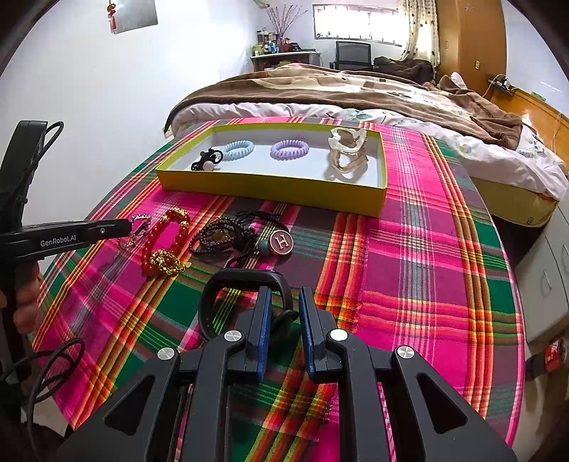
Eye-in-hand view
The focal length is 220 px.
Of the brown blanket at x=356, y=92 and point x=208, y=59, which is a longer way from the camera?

Point x=208, y=59.

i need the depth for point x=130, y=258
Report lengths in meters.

0.189 m.

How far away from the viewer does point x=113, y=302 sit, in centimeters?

15.4 cm.

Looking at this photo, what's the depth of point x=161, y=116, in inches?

49.5 in.

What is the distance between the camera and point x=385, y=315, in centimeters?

13.2 cm.

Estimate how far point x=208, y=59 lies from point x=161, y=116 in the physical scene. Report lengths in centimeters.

79.2 cm.

